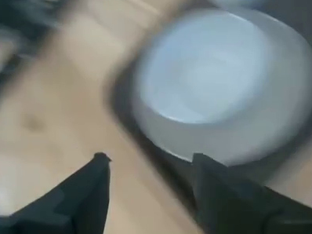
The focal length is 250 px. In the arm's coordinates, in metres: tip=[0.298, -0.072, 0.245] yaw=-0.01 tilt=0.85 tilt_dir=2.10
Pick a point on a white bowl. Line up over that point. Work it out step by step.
White bowl: pixel (223, 63)
Where the gripper would land: (238, 200)
Error right in the image ≈ 0.007 m (as if seen from straight overhead; perspective puts the point's pixel left of the landing spot)
Error up in the image ≈ 0.181 m
Image right, in the arm's axes = (cos(yaw), sin(yaw)) = (cos(-0.01), sin(-0.01)) = (1.000, -0.010)
Image up, in the arm's axes = (-sin(yaw), cos(yaw)) = (0.010, 1.000)
Move = error right × image right + error up × image up = 0.007 × (1.000, -0.010) + 0.181 × (0.010, 1.000) = (0.009, 0.181) m
Target = tip + move = (0.298, -0.072) + (0.009, 0.181) = (0.307, 0.109) m
Length of the move = √(0.009² + 0.181²) = 0.181 m
Lined up before the move (within 0.02 m)? 0.181 ≥ 0.02, so no
